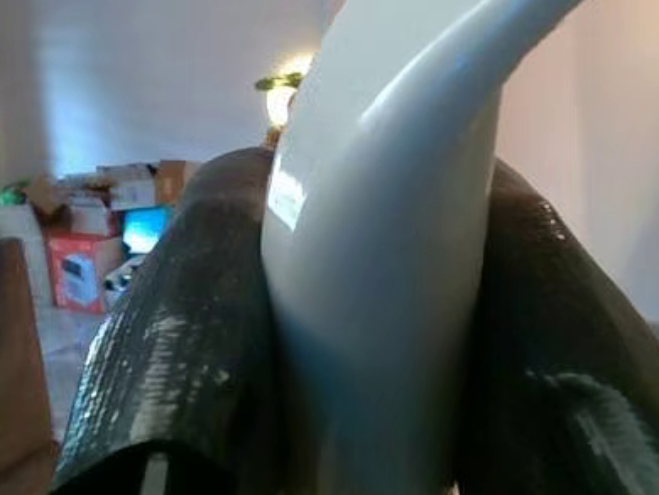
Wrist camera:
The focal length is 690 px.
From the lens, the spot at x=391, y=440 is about 3in away.
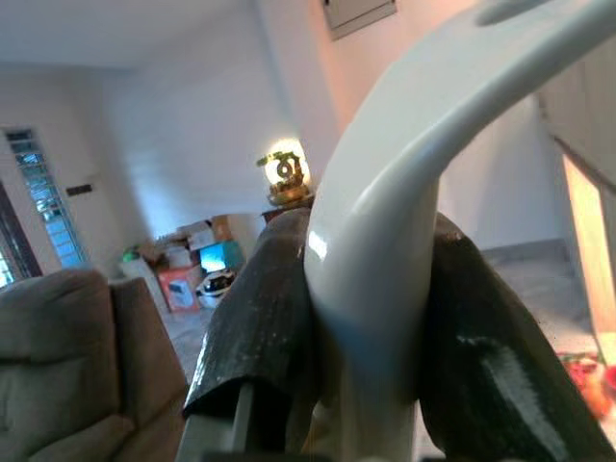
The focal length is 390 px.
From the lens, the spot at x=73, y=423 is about 37in away.
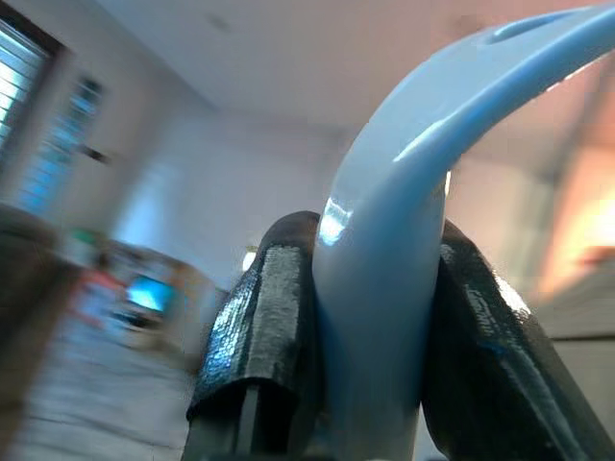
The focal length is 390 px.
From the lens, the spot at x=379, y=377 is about 3in away.
